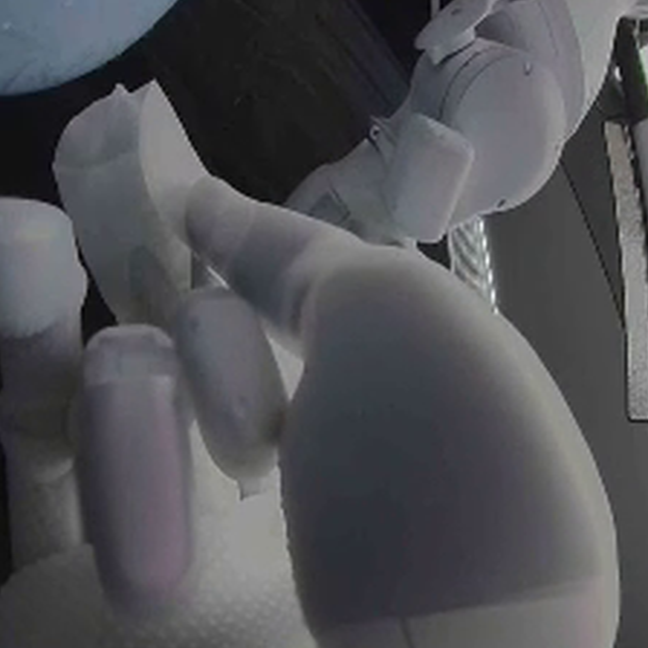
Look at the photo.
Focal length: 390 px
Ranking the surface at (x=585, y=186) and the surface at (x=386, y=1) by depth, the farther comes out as the surface at (x=386, y=1).
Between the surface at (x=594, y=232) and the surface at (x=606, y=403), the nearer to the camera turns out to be the surface at (x=606, y=403).
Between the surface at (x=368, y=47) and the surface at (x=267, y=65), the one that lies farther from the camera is the surface at (x=368, y=47).
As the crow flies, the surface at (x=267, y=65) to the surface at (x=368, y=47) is 119 cm.
